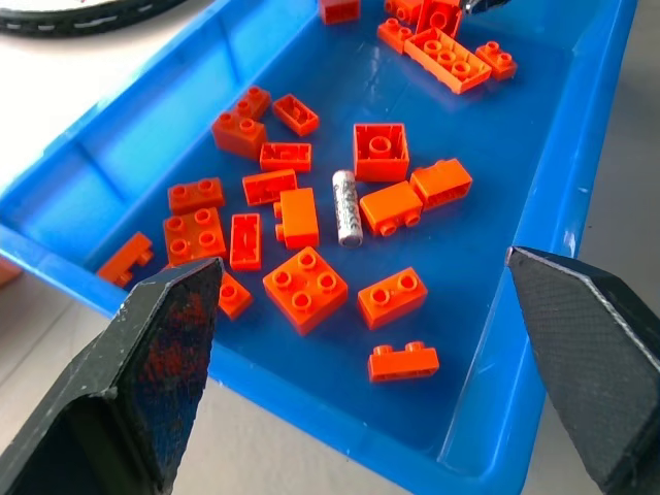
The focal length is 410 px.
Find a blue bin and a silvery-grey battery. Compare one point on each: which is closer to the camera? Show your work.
Blue bin: pixel (455, 432), depth ~ 17.0 cm
Silvery-grey battery: pixel (349, 226), depth ~ 21.3 cm
Compare the depths: 17.0 < 21.3
Closer to the camera: blue bin
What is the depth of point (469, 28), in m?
0.312
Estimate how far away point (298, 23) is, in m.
0.309
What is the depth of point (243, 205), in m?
0.236
